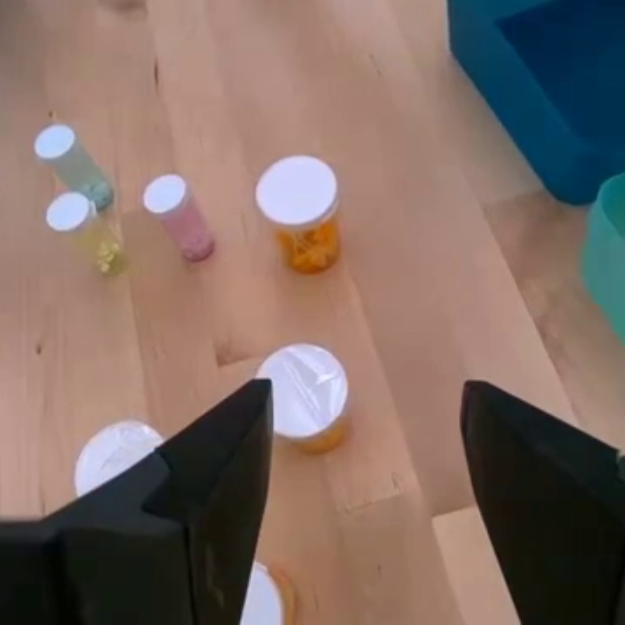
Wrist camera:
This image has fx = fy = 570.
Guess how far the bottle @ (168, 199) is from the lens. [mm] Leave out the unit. 321
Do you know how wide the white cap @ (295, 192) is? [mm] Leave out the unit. 44
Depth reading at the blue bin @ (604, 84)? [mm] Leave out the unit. 395
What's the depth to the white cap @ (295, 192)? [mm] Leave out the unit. 311
